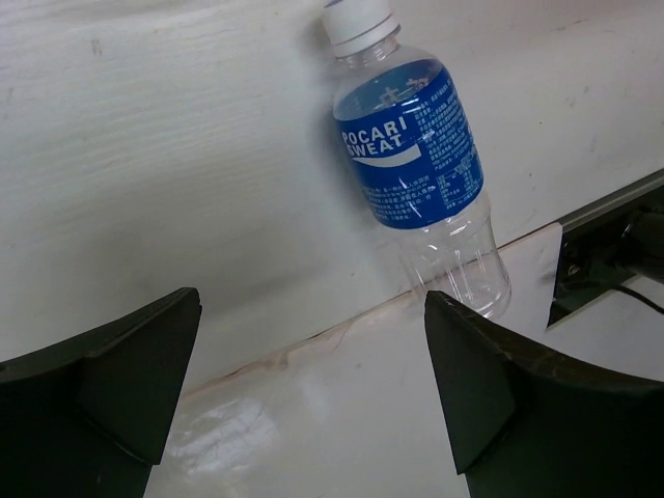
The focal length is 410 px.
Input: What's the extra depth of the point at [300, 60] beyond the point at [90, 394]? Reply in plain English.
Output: Looks like 125 millimetres.
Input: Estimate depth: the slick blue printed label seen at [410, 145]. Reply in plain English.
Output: 190 millimetres, roughly.
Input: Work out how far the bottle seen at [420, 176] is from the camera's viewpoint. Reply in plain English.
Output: Its depth is about 198 millimetres.
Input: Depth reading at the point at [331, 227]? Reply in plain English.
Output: The depth is 256 millimetres.
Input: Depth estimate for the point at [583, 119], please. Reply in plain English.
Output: Roughly 316 millimetres from the viewpoint.
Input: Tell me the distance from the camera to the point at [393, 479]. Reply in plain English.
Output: I'd estimate 415 millimetres.
